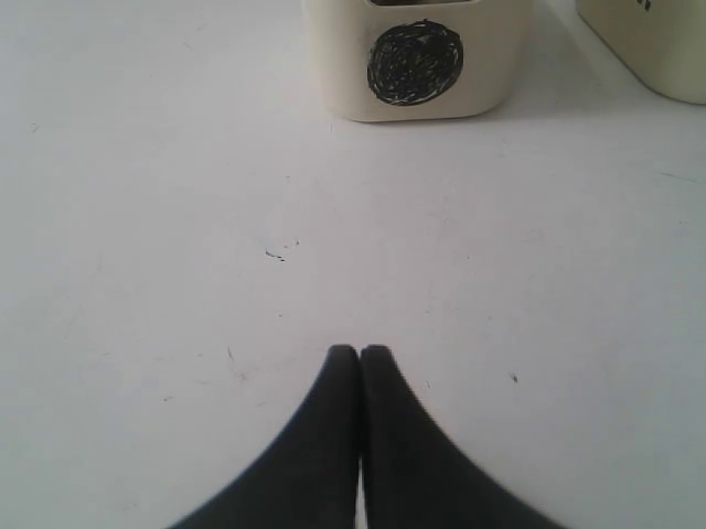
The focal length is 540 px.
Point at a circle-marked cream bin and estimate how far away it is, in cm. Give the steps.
Pixel: (430, 60)
Endpoints: (314, 60), (517, 60)
Span in pixels = 517 − 314 = 203 px
Physical span ≈ 15.1 cm
Distance = focal length × physical span ÷ span in pixels = 540 × 15.1 ÷ 203 = 40.2 cm
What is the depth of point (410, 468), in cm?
7.2
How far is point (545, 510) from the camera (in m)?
0.213
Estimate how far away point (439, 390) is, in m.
0.253
